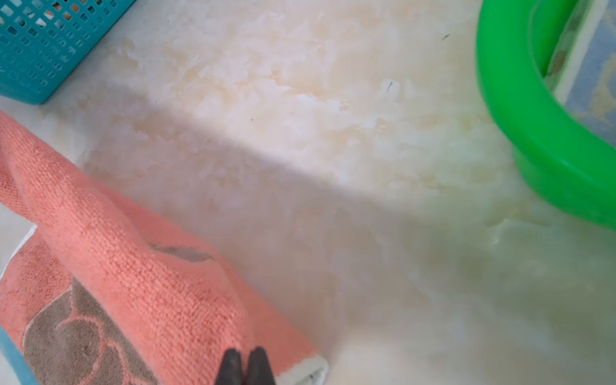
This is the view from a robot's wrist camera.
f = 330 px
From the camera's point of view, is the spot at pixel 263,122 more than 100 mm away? yes
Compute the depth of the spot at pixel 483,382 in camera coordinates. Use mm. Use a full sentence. The spot at pixel 483,382 is at a depth of 184 mm.
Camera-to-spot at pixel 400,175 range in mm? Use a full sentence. In this image, the depth of the spot at pixel 400,175 is roughly 221 mm.
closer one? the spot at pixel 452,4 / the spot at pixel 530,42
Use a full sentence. Checking the spot at pixel 452,4 against the spot at pixel 530,42, the one with less depth is the spot at pixel 530,42.
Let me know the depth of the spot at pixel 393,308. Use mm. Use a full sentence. The range from the camera to the spot at pixel 393,308 is 199 mm.
